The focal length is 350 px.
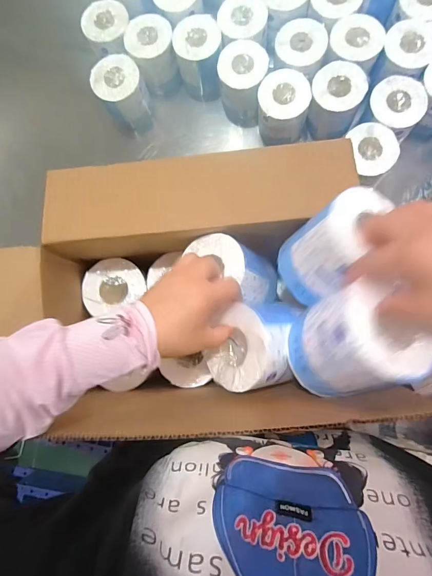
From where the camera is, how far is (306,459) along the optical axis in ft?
0.837

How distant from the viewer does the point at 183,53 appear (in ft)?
2.285

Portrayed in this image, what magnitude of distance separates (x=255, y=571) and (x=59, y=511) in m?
0.115

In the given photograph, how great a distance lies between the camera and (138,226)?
463mm

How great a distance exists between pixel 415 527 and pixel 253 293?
27.8cm

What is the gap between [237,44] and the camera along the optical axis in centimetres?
68.7

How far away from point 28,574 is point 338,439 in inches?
9.62

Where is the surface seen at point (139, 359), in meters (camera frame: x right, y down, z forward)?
(-0.070, 0.066, 0.322)

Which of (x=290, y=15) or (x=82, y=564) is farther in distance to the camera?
(x=290, y=15)

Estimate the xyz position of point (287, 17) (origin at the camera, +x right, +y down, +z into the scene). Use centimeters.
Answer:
(14.5, -55.3, 71.5)

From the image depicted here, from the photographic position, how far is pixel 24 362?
285 mm

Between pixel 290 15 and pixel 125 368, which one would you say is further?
pixel 290 15

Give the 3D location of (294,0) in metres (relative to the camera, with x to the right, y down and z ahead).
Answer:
(0.152, -0.558, 0.678)

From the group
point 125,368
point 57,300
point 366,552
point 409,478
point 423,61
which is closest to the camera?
point 366,552

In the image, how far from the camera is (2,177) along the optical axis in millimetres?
871

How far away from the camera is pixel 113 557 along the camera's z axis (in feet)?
0.577

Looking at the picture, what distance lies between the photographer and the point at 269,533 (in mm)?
204

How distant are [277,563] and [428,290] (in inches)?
8.37

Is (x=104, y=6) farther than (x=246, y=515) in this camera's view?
Yes

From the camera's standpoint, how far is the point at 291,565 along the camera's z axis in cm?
19.3

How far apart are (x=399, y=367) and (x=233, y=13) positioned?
2.439 feet

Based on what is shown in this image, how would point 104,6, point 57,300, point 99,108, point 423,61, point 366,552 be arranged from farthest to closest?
point 99,108 → point 104,6 → point 423,61 → point 57,300 → point 366,552

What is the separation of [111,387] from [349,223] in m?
0.389
